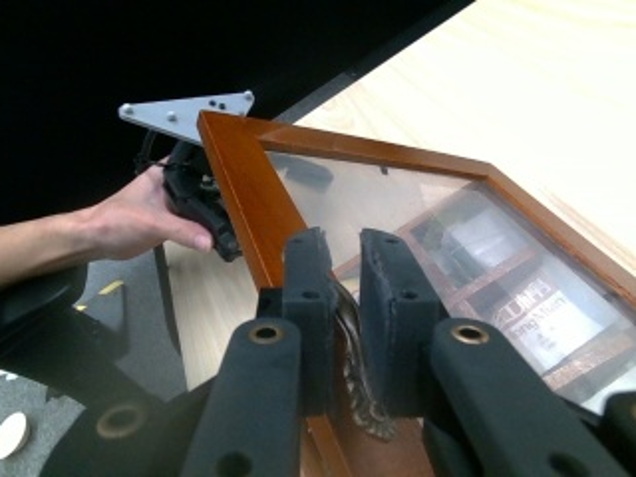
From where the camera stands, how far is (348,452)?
0.294ft

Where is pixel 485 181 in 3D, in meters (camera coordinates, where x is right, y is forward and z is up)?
(0.120, 0.313, 0.041)

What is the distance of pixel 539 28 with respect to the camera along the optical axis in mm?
437

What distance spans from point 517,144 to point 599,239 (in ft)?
0.365

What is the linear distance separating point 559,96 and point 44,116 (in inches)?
28.67

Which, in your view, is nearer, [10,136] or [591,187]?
[591,187]

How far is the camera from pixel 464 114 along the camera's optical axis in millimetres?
415

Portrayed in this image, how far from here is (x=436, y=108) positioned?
0.435m

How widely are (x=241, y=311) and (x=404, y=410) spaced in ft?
1.047

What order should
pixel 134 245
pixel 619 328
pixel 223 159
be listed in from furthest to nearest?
pixel 134 245, pixel 619 328, pixel 223 159

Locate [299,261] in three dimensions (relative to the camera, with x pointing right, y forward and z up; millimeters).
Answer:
(-4, 95, -5)

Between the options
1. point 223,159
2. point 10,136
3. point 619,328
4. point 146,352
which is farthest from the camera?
point 146,352

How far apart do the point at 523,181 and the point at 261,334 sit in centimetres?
32.6

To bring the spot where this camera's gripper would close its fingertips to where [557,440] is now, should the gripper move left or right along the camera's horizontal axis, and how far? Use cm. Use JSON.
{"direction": "right", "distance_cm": 2.3}

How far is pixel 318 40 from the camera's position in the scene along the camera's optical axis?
0.706 m

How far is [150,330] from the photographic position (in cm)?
154.7

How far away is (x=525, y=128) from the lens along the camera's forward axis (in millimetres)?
374

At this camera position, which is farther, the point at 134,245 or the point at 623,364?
the point at 134,245

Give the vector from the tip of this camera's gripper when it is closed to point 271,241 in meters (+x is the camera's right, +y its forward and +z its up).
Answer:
(-0.023, 0.049, 0.005)

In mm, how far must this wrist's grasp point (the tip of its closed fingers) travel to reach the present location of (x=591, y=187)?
284

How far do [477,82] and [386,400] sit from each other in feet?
1.380

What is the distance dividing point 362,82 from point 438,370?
498 millimetres

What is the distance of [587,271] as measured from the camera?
0.792ft

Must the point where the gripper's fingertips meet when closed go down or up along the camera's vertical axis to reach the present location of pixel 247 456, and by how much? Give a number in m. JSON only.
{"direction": "down", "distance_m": 0.019}

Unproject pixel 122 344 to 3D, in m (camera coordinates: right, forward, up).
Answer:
(-0.727, 1.573, -0.395)

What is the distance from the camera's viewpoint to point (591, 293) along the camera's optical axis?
0.232 metres

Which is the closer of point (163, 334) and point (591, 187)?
point (591, 187)
